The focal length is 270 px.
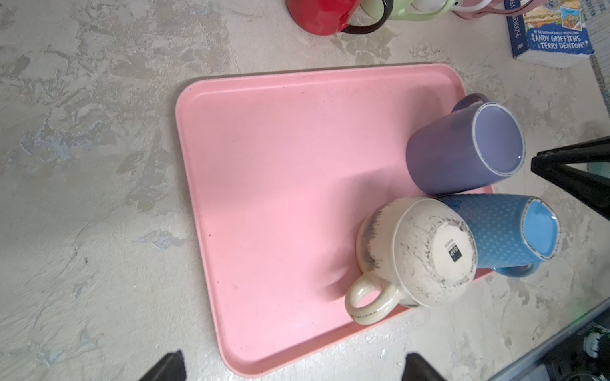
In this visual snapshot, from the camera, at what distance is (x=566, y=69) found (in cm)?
50.6

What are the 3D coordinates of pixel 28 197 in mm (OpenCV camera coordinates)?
(-232, 6, 214)

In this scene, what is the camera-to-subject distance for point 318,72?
1.016 feet

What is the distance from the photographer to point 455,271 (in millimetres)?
234

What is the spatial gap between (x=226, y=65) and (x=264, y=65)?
4.2cm

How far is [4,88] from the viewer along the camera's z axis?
0.219 metres

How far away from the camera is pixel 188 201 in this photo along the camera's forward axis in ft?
0.838

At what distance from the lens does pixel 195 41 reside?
0.923 feet

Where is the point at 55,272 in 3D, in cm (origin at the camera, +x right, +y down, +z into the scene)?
(-20.7, 6.4, 21.4)

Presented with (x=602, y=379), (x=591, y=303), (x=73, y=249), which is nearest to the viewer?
(x=73, y=249)

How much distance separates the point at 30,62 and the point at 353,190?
33.1 cm

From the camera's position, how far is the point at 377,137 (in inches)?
13.32

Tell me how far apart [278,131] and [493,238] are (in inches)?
9.23

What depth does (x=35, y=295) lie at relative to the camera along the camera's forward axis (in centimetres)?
20.7

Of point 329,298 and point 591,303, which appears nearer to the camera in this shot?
point 329,298

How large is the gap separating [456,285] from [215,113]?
0.885 ft

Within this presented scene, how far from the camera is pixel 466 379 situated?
1.097ft

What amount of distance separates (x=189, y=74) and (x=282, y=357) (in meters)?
0.280

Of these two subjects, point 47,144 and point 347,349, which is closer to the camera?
point 47,144

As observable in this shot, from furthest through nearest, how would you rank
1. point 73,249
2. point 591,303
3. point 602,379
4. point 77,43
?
point 591,303
point 602,379
point 77,43
point 73,249

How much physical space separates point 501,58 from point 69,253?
2.030 feet

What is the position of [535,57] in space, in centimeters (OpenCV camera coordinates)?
(37.7, -20.4, 45.7)

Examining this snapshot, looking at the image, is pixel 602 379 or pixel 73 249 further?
pixel 602 379
